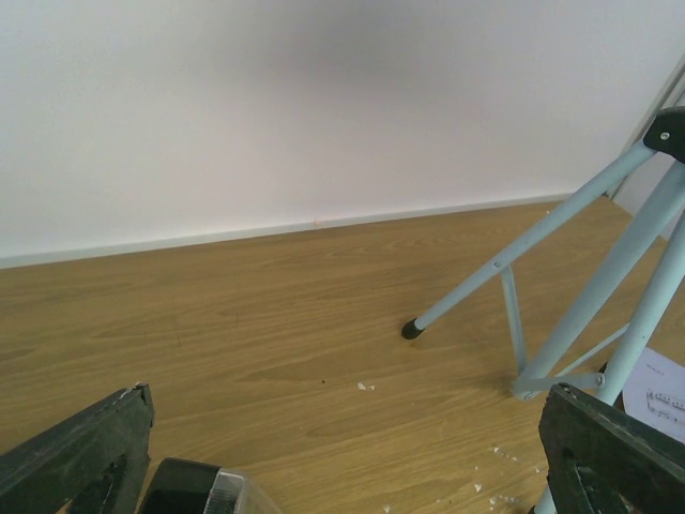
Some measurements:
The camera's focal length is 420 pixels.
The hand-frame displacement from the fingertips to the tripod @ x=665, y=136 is 20.0 cm right, 3.1 cm up and 19.4 cm forward.
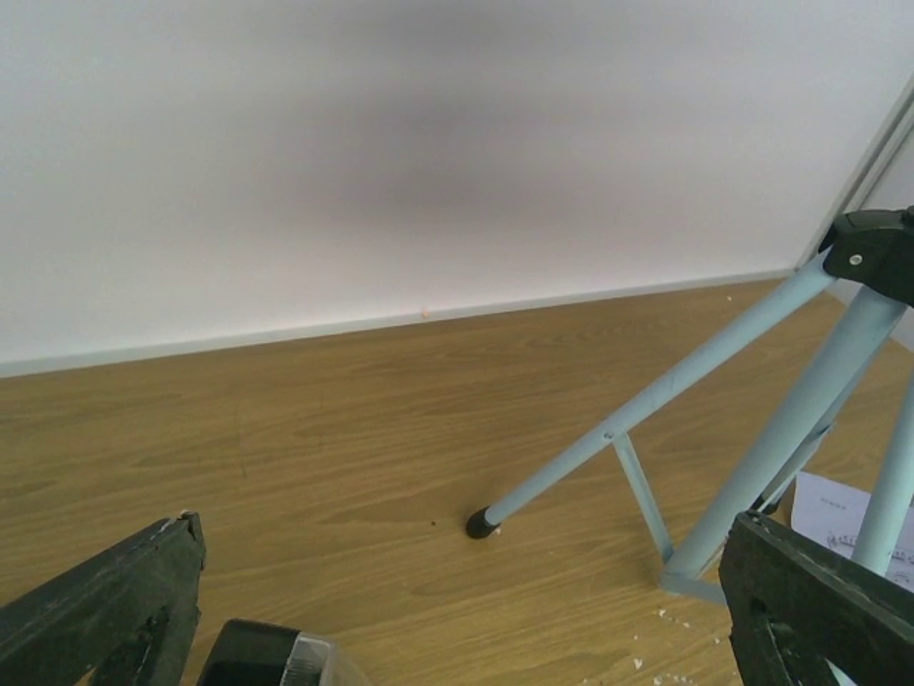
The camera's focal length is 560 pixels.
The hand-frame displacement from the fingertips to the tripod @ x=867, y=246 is 16.8 cm right, 1.2 cm up and 15.1 cm forward.
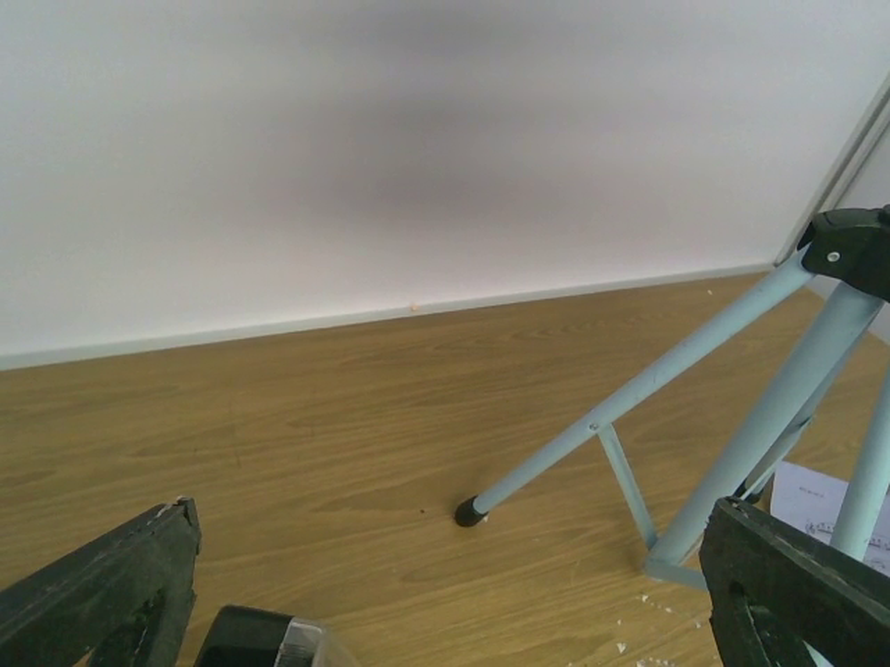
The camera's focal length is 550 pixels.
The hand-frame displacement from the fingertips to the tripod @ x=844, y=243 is 16.7 cm right, 1.1 cm up and 15.0 cm forward.
